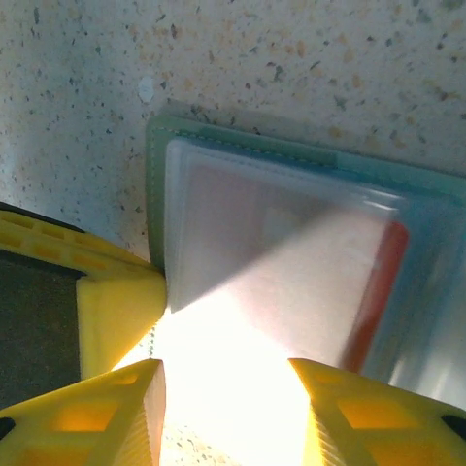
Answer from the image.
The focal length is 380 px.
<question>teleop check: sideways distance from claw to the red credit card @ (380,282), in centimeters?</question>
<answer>3.4 centimeters right</answer>
